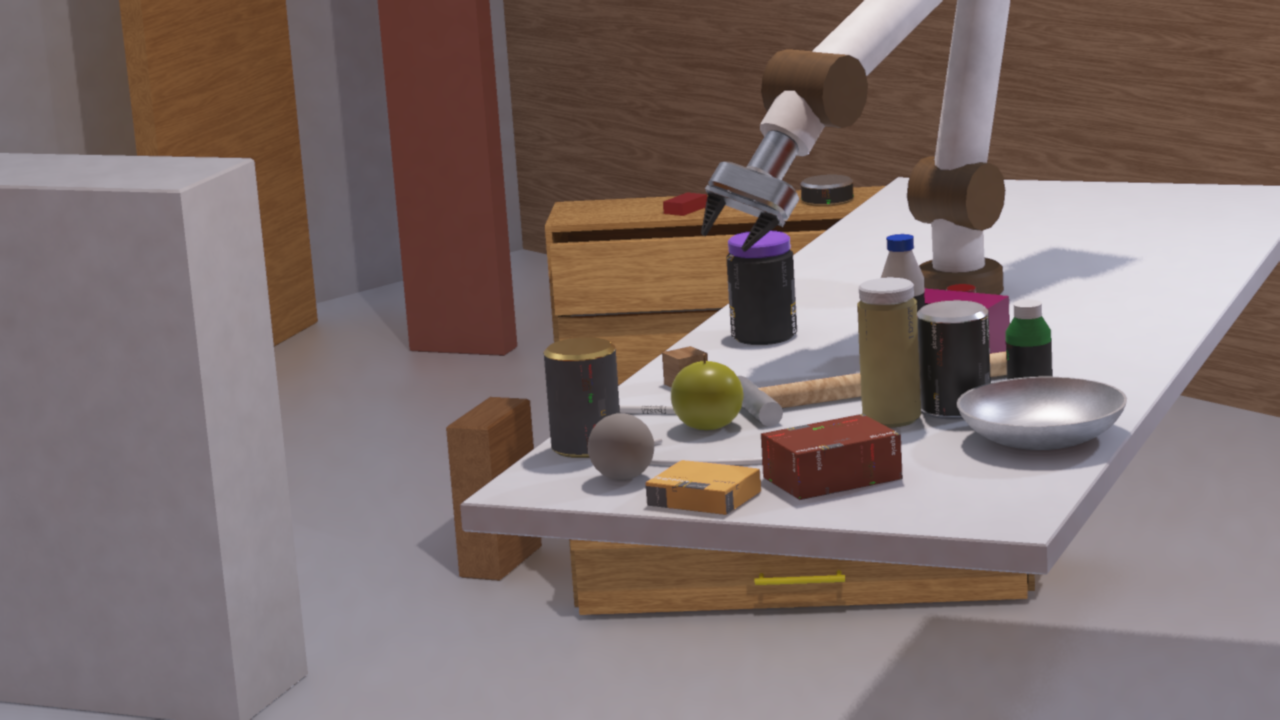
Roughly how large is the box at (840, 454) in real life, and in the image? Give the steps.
Real size ≈ 13.8 cm
Endpoints: (763, 470), (900, 443)
Size in pixels = √((900 − 763)² + (470 − 443)²) = 140 px
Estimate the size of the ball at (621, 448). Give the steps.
Real size ≈ 6.6 cm
Endpoints: (610, 415), (631, 478)
Size in pixels = √((631 − 610)² + (478 − 415)²) = 66 px
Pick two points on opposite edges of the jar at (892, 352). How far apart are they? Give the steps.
Real size ≈ 6.0 cm
Endpoints: (859, 354), (918, 351)
Size in pixels = √((918 − 859)² + (354 − 351)²) = 59 px
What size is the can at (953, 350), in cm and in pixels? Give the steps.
Real size ≈ 12.2 cm
Endpoints: (952, 301), (956, 418)
Size in pixels = √((956 − 952)² + (418 − 301)²) = 117 px
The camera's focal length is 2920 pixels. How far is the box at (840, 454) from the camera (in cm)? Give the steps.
Depth = focal length × real size ÷ size in pixels = 2920 × 13.8 ÷ 140 = 287.8 cm
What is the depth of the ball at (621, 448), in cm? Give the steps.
Depth = focal length × real size ÷ size in pixels = 2920 × 6.6 ÷ 66 = 292.0 cm
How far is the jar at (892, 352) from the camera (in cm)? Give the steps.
Depth = focal length × real size ÷ size in pixels = 2920 × 6.0 ÷ 59 = 296.9 cm
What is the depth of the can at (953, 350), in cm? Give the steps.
Depth = focal length × real size ÷ size in pixels = 2920 × 12.2 ÷ 117 = 304.5 cm
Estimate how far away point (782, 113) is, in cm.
318.7
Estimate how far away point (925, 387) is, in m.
3.039
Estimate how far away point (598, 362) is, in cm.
296.4
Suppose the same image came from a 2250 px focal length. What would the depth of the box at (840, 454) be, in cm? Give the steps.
Depth = focal length × real size ÷ size in pixels = 2250 × 13.8 ÷ 140 = 221.8 cm
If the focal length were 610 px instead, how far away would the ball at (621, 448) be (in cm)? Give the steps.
Depth = focal length × real size ÷ size in pixels = 610 × 6.6 ÷ 66 = 61.0 cm
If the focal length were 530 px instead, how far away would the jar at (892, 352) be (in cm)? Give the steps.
Depth = focal length × real size ÷ size in pixels = 530 × 6.0 ÷ 59 = 53.9 cm
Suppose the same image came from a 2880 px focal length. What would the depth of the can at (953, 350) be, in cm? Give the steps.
Depth = focal length × real size ÷ size in pixels = 2880 × 12.2 ÷ 117 = 300.3 cm
